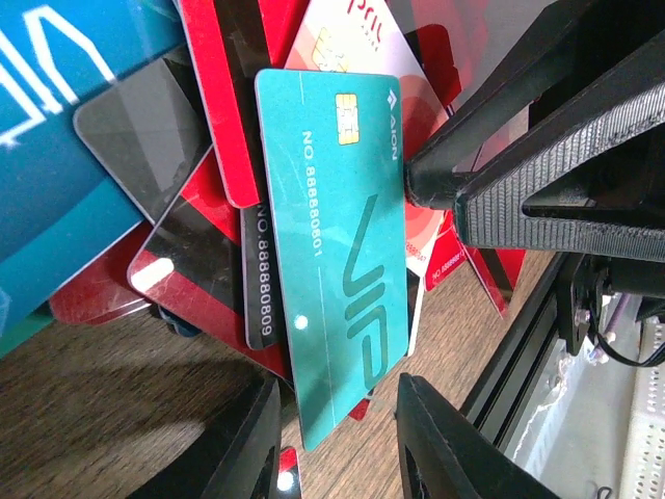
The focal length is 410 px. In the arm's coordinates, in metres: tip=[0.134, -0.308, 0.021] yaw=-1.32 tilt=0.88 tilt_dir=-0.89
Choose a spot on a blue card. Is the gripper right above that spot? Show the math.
Blue card: pixel (330, 129)
Going straight down, the gripper lands at: (321, 394)
Offset right in the image ≈ 0.000 m
Offset up in the image ≈ 0.062 m
Image right, in the arm's axes = (cos(yaw), sin(yaw)) = (cos(-1.32), sin(-1.32)) = (0.248, -0.969)
Image up, in the arm's axes = (-sin(yaw), cos(yaw)) = (0.969, 0.248)
Move = offset right × image right + offset up × image up = 0.000 × (0.248, -0.969) + 0.062 × (0.969, 0.248) = (0.060, 0.015) m
Target = tip + move = (0.134, -0.308) + (0.060, 0.015) = (0.194, -0.293) m
Distance to move = √(0.060² + 0.015²) = 0.062 m
Lined up (within 0.02 m)? 0.062 ≥ 0.02, so no
